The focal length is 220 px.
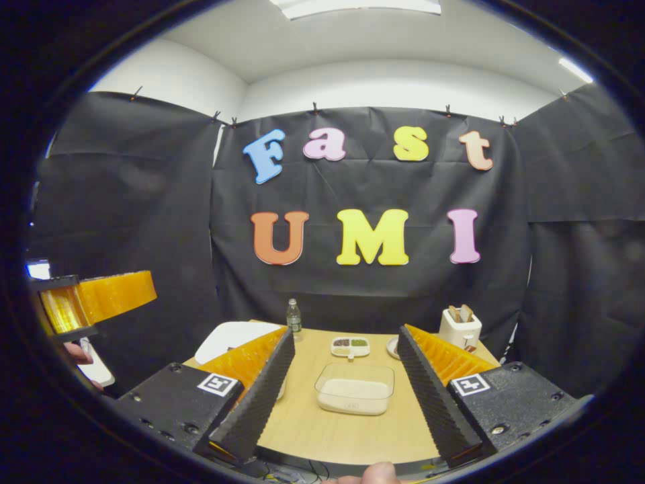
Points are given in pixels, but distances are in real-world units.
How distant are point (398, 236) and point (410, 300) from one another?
360 mm

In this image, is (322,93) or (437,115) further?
(322,93)

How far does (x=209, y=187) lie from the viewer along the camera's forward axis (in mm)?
1098

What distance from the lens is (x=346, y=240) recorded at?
1.044 m

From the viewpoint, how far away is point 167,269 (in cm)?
99.9

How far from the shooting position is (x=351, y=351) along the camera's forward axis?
2.414 ft

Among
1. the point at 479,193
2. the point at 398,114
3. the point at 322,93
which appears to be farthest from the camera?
the point at 322,93

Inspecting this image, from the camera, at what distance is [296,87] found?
1358 mm

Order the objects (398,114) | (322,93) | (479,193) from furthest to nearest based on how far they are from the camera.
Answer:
(322,93)
(398,114)
(479,193)

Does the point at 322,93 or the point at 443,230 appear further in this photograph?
the point at 322,93

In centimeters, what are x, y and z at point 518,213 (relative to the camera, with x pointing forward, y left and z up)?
(81.6, -106.2, 19.0)

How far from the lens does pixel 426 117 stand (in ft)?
3.291

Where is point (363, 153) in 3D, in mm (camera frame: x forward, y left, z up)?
(1054, -205, 535)

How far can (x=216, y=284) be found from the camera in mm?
1107

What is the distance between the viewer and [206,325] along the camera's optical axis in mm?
1049

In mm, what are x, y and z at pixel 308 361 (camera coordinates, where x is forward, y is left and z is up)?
(679, 62, -492)

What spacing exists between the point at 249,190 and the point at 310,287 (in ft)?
2.186

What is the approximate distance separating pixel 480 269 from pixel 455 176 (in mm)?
574

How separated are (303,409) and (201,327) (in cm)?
91.5

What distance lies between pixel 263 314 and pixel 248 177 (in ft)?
2.754

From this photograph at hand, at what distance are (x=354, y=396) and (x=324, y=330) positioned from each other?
59.0 cm

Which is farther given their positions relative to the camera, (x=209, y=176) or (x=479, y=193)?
(x=209, y=176)

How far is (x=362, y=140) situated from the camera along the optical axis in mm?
1059
